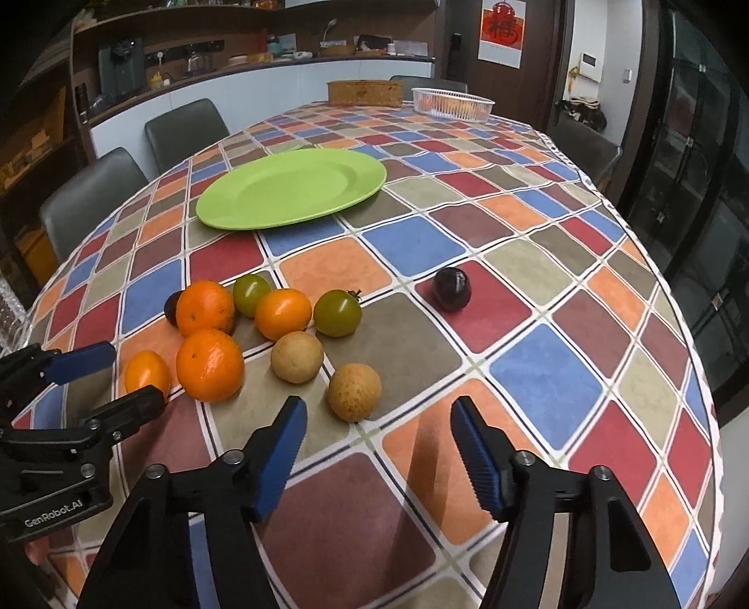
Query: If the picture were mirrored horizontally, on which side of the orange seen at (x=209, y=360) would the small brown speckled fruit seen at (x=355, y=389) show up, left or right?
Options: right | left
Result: left
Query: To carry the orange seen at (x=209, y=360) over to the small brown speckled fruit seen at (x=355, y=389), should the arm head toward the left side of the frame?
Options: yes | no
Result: no
